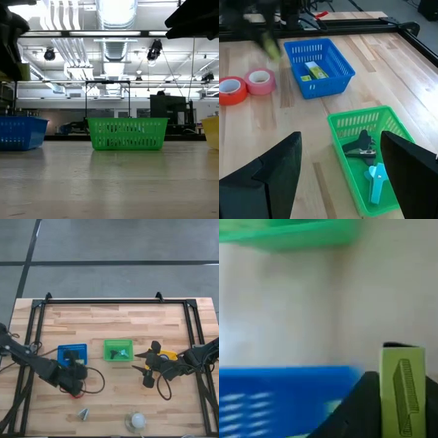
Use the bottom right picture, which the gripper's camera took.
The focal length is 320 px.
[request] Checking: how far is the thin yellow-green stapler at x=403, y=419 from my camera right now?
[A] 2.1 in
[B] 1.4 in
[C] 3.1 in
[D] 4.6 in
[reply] [C]
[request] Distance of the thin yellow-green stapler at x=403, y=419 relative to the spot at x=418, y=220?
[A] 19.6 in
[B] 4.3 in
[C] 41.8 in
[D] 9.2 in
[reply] [D]
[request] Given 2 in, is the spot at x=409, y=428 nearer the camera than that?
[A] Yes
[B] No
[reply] [B]
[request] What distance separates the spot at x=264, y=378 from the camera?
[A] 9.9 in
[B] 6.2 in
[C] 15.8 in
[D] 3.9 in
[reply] [A]
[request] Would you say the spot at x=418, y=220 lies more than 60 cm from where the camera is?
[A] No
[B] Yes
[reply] [A]
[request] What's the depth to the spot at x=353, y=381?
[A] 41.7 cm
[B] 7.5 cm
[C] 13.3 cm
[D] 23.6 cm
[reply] [D]
